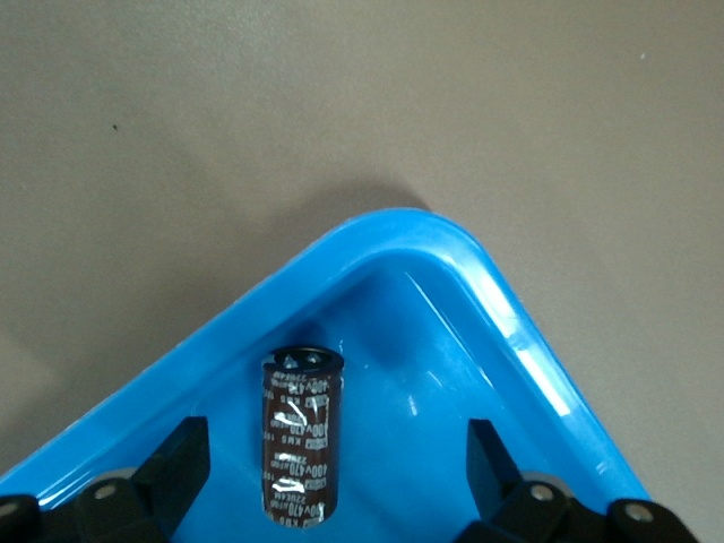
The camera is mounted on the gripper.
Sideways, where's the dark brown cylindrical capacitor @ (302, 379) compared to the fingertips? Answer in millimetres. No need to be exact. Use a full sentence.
The left/right gap between the gripper fingers and the dark brown cylindrical capacitor measures 11 millimetres left.
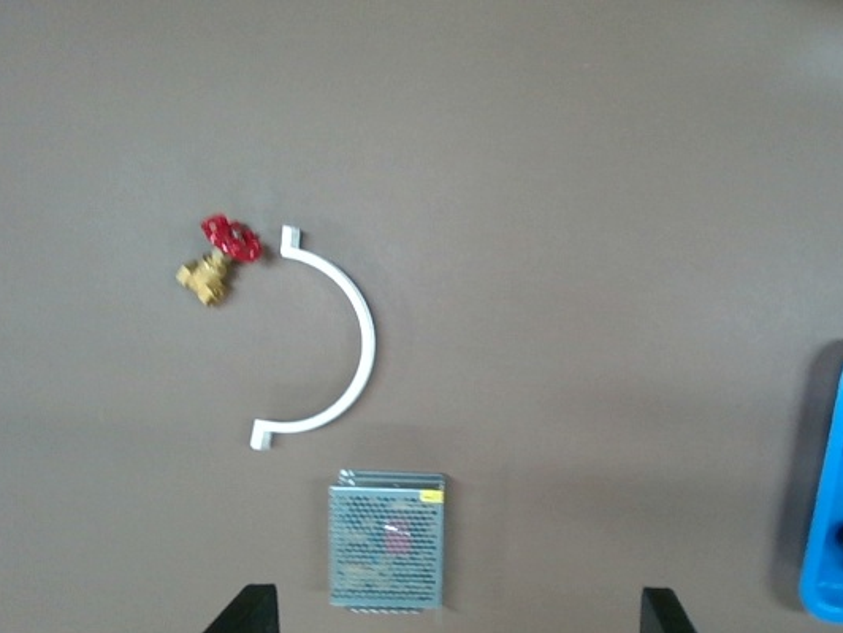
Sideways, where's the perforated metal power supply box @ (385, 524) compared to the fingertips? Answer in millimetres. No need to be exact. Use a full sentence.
The left/right gap between the gripper fingers and the perforated metal power supply box measures 89 millimetres left.
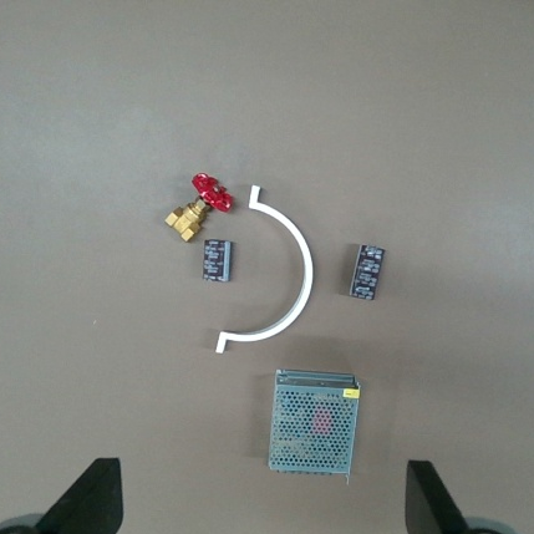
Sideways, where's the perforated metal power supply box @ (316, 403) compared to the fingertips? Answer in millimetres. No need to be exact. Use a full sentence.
The left/right gap between the gripper fingers and the perforated metal power supply box measures 37 millimetres right.
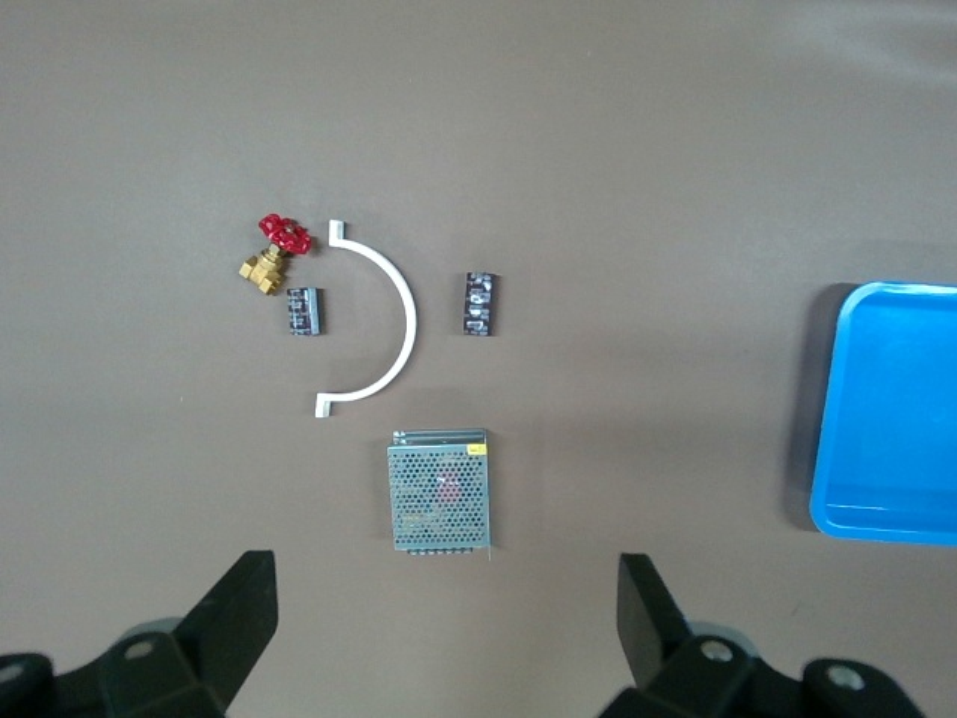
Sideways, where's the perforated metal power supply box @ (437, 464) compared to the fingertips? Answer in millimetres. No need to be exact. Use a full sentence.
The left/right gap between the gripper fingers and the perforated metal power supply box measures 36 millimetres left.
